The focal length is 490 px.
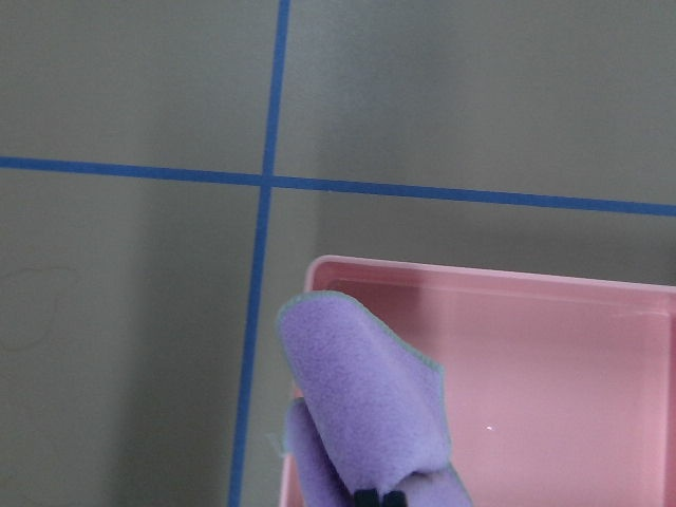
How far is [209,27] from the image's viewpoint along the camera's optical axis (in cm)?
44.4

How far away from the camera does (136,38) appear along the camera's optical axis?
44.3cm

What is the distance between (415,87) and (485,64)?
68mm

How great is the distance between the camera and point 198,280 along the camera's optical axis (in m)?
0.422

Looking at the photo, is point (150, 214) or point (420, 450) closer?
point (420, 450)

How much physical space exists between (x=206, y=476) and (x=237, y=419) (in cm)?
5.2

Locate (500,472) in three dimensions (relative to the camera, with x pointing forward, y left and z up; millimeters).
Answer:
(408, -134, -185)

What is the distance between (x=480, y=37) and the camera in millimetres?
446

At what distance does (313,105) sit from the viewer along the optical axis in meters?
0.438

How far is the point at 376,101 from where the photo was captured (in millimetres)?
439

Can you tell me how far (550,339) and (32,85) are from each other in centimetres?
51.0

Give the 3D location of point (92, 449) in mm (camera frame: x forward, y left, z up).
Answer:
(408, 207, -166)

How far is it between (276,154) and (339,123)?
0.063 metres

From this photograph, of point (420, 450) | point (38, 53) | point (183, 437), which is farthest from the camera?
point (38, 53)

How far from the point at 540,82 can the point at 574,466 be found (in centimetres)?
33.6

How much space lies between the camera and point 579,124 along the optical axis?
17.32 inches

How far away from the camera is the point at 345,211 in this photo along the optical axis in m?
0.429

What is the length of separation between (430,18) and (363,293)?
0.258 m

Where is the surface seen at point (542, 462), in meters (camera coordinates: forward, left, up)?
(0.409, -0.170, -0.176)

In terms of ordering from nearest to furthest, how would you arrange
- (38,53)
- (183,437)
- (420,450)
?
(420,450)
(183,437)
(38,53)

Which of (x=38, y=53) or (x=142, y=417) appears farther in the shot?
(x=38, y=53)

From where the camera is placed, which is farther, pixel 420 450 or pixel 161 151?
pixel 161 151

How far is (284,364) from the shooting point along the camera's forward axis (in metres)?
0.416
